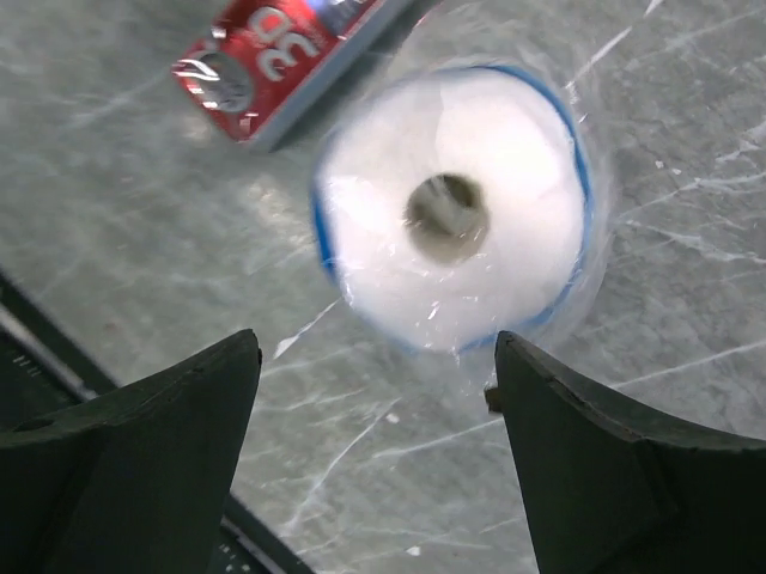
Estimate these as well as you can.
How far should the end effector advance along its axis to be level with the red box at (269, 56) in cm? 16.3
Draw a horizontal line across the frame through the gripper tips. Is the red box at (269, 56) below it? no
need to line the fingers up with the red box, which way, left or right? left
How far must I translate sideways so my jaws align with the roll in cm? 2.8 to the right
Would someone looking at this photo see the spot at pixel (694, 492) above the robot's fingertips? no
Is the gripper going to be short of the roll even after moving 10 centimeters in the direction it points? no
